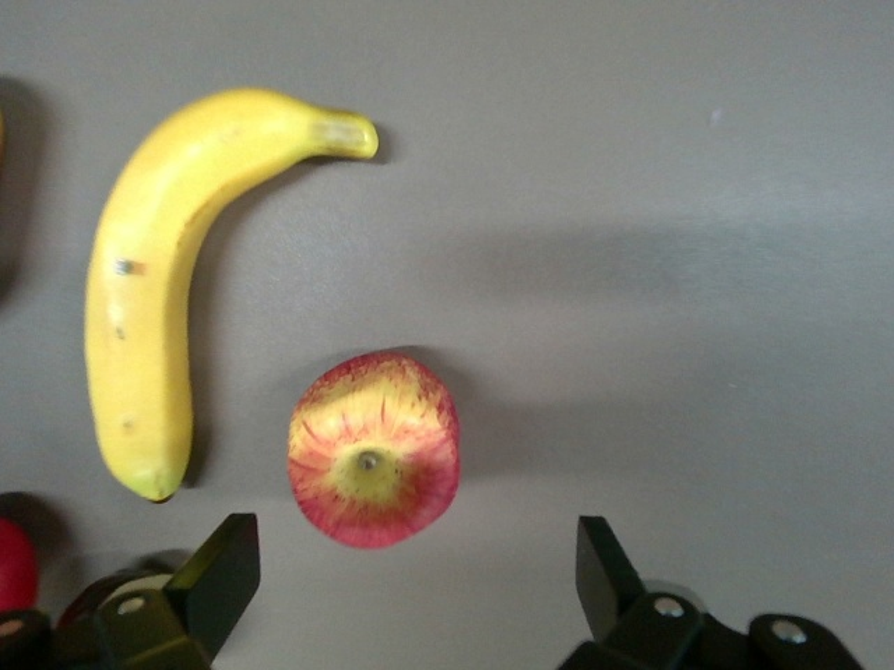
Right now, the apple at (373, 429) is 4.4 cm from the gripper tips.
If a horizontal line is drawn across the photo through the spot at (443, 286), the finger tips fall below it.
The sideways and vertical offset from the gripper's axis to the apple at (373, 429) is 1.7 cm to the left and 2.9 cm up.
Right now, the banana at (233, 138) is 16.3 cm from the gripper tips.
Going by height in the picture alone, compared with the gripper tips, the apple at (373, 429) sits higher.
